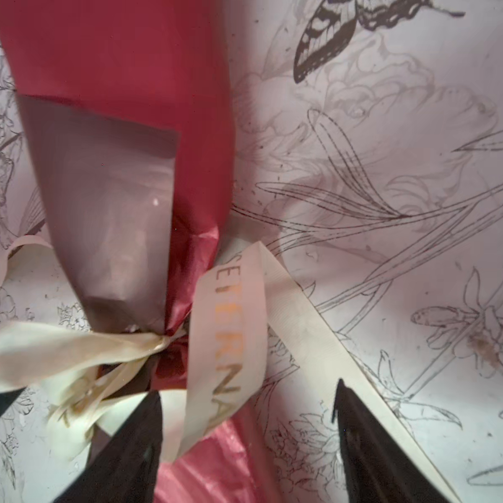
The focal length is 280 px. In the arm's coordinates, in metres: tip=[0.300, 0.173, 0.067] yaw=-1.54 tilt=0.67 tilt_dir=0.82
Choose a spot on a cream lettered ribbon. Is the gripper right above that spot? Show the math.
Cream lettered ribbon: pixel (227, 326)
Where the gripper would land: (245, 406)
Gap right in the picture ≈ -0.004 m
Gap up in the picture ≈ 0.025 m
Picture right, in the arm's axes = (cos(yaw), sin(yaw)) = (cos(-1.54), sin(-1.54)) = (0.031, -1.000)
Picture up, in the arm's axes = (-sin(yaw), cos(yaw)) = (1.000, 0.031)
Move = gap right × picture right + gap up × picture up = -0.004 × (0.031, -1.000) + 0.025 × (1.000, 0.031) = (0.025, 0.005) m
Target = tip + move = (0.300, 0.173) + (0.025, 0.005) = (0.325, 0.178) m
Length of the move = √(0.025² + 0.005²) = 0.025 m
Lined up (within 0.02 m)? 0.025 ≥ 0.02, so no
